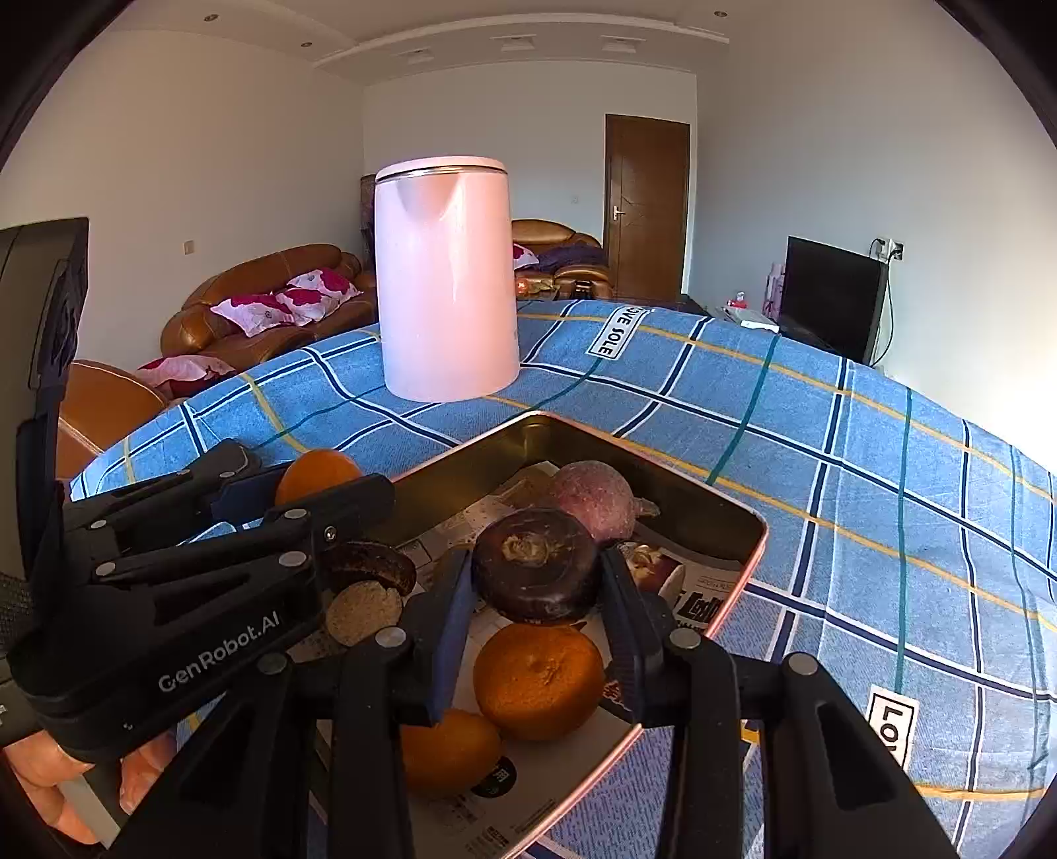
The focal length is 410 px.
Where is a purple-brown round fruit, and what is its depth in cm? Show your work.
Position in the image: (593, 497)
Opposite edges: (556, 472), (634, 524)
Size in pixels = sqrt((634 - 556)^2 + (524 - 472)^2) = 94 px
True size ≈ 4.3 cm
Depth = focal length * true size / size in pixels = 410 * 4.3 / 94 = 18.8 cm
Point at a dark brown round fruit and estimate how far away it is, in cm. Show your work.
Position in the image: (537, 573)
Opposite edges: (472, 563), (600, 568)
Size in pixels = sqrt((600 - 472)^2 + (568 - 563)^2) = 128 px
True size ≈ 3.6 cm
Depth = focal length * true size / size in pixels = 410 * 3.6 / 128 = 11.5 cm
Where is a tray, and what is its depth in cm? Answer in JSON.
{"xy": [701, 509], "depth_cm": 18.6}
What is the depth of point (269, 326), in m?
1.773
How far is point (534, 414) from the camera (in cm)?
23.7
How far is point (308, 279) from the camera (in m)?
2.328
